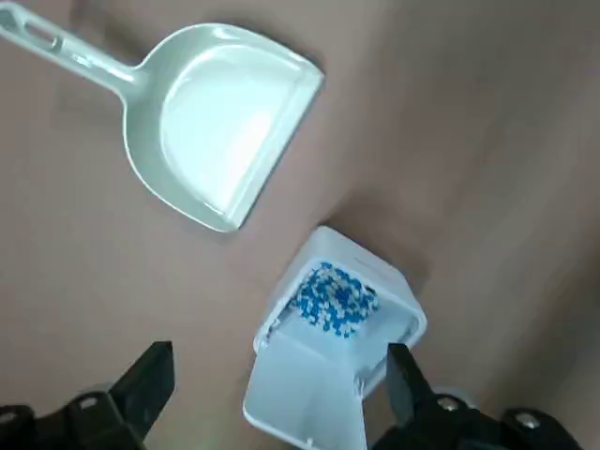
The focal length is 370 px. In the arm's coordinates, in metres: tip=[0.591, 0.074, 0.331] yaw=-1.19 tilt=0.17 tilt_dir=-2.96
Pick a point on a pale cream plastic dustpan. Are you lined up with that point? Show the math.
Pale cream plastic dustpan: at (221, 122)
Where the gripper would land: (307, 194)
Error right in the picture ≈ -0.107 m
Error up in the picture ≈ 0.093 m
Picture right, in the arm's axes = (cos(yaw), sin(yaw)) = (cos(-1.19), sin(-1.19)) = (0.372, -0.928)
Picture up, in the arm's axes = (-sin(yaw), cos(yaw)) = (0.928, 0.372)
Move = error right × picture right + error up × picture up = -0.107 × (0.372, -0.928) + 0.093 × (0.928, 0.372) = (0.047, 0.134) m
Goal = tip + move = (0.591, 0.074) + (0.047, 0.134) = (0.638, 0.208) m
Distance to move = √(0.047² + 0.134²) = 0.142 m
Lined up (within 0.02 m)? 0.142 ≥ 0.02, so no
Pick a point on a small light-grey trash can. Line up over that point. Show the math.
Small light-grey trash can: at (333, 342)
Where the gripper would land: (307, 194)
Error right in the picture ≈ 0.034 m
Error up in the picture ≈ -0.204 m
Picture right, in the arm's axes = (cos(yaw), sin(yaw)) = (cos(-1.19), sin(-1.19)) = (0.372, -0.928)
Picture up, in the arm's axes = (-sin(yaw), cos(yaw)) = (0.928, 0.372)
Move = error right × picture right + error up × picture up = 0.034 × (0.372, -0.928) + (-0.204) × (0.928, 0.372) = (-0.177, -0.107) m
Goal = tip + move = (0.591, 0.074) + (-0.177, -0.107) = (0.414, -0.033) m
Distance to move = √((-0.177)² + (-0.107)²) = 0.207 m
Already lined up (within 0.02 m)? 0.207 ≥ 0.02, so no
